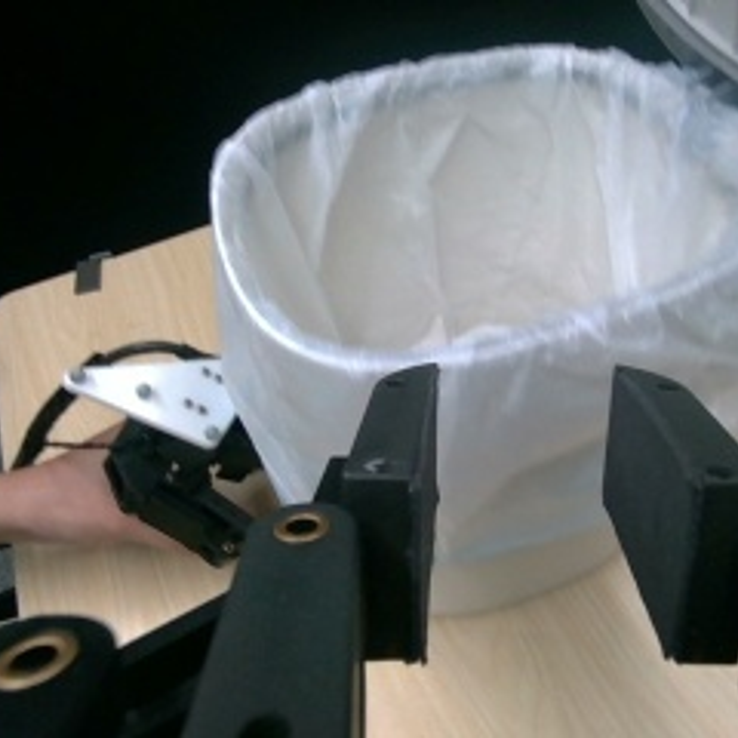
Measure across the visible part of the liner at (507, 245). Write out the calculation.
Actual size ≈ 28.0 cm
Edge pixels: (463, 55), (584, 570)
Size in the image = √((584 − 463)² + (570 − 55)²) = 529 px
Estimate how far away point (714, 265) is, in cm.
21.9
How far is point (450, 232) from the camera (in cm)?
37.7
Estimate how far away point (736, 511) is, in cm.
7.2
